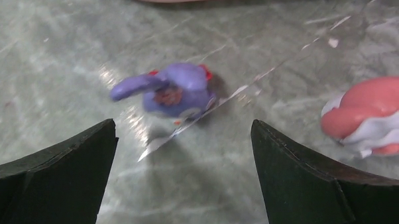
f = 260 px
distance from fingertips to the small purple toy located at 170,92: 3cm.
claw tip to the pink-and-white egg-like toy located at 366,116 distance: 9cm.
